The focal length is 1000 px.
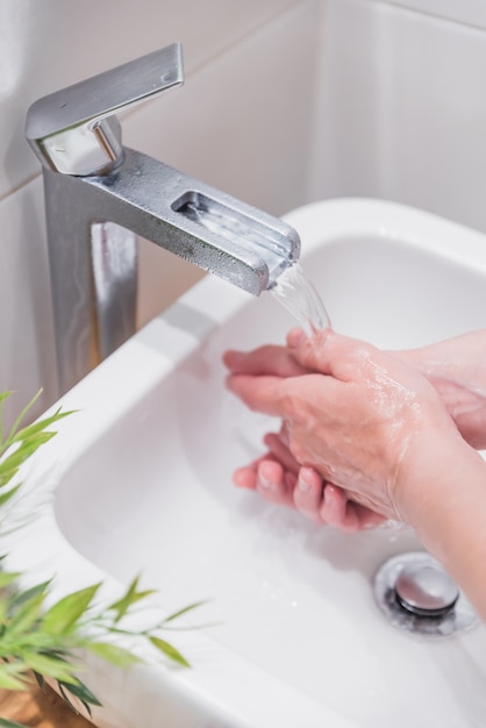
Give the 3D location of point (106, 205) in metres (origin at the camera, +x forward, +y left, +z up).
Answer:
(0.60, 0.08, 0.10)

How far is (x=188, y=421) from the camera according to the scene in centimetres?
73

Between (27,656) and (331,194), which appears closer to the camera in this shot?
(27,656)

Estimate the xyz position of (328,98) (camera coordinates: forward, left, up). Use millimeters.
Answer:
(945, -81, 251)

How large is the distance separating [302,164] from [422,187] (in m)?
0.12

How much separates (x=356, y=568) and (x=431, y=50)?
445mm

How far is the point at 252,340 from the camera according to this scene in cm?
78

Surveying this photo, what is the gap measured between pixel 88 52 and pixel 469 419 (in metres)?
0.36

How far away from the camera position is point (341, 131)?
96cm

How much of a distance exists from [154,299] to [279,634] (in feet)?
1.00

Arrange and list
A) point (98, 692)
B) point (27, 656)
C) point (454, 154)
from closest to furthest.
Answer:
point (27, 656) → point (98, 692) → point (454, 154)

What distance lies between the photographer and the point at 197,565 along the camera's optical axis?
2.26ft

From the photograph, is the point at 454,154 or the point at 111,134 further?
the point at 454,154

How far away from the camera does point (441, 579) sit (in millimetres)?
719

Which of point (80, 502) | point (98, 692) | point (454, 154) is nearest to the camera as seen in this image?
point (98, 692)

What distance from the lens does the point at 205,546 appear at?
2.32ft

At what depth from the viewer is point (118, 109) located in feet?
1.80

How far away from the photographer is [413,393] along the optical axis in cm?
63

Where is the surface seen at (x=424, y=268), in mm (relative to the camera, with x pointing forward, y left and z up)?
(795, -144, 76)

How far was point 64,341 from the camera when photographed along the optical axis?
2.27 feet

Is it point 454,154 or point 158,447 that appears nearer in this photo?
point 158,447

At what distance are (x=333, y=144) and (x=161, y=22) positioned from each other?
303mm

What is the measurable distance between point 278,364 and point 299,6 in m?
0.34
